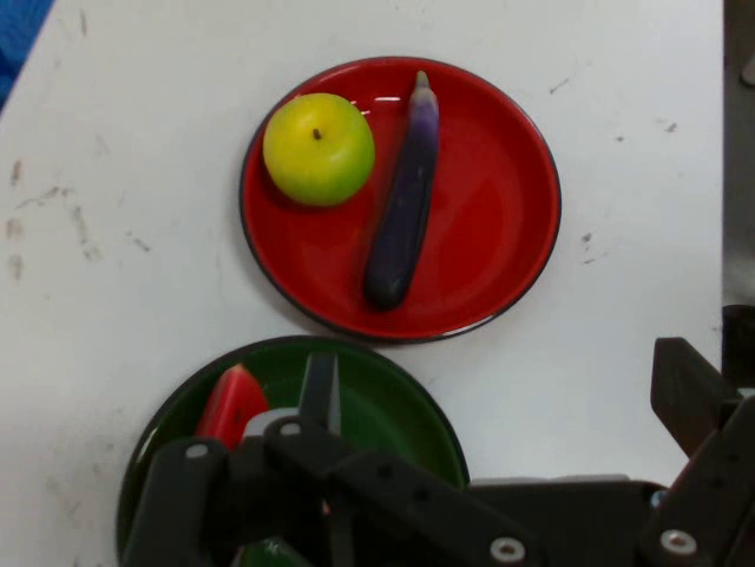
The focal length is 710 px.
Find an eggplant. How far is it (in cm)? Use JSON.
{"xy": [404, 201], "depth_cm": 50.9}
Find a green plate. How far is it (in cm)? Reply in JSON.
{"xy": [389, 403], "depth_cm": 47.0}
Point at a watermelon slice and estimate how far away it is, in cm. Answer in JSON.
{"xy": [232, 405], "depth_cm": 41.1}
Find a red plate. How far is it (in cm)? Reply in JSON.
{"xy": [496, 236], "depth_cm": 53.8}
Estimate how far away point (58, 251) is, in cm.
52.5
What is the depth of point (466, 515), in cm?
10.1
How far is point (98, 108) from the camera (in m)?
0.57
